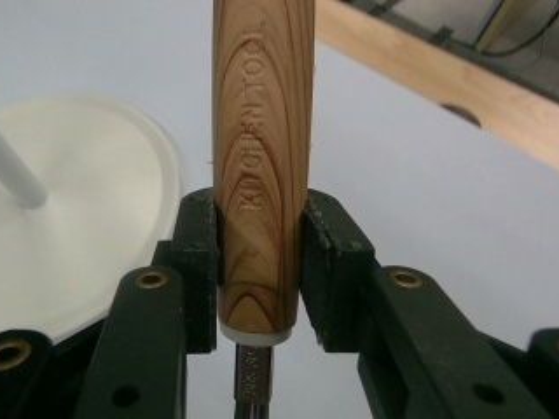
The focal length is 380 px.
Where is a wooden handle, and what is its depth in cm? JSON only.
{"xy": [264, 157], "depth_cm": 8.5}
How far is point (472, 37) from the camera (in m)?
1.467
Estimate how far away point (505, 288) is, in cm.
23.0
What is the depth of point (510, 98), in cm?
32.5
